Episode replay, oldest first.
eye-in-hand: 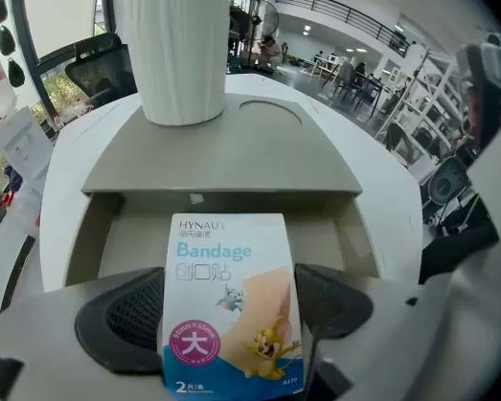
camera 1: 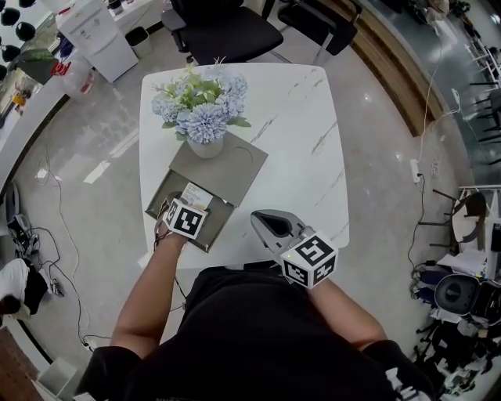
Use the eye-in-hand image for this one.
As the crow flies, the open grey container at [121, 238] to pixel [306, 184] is 17.0 cm.
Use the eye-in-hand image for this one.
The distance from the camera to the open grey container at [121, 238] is 9.4 cm.
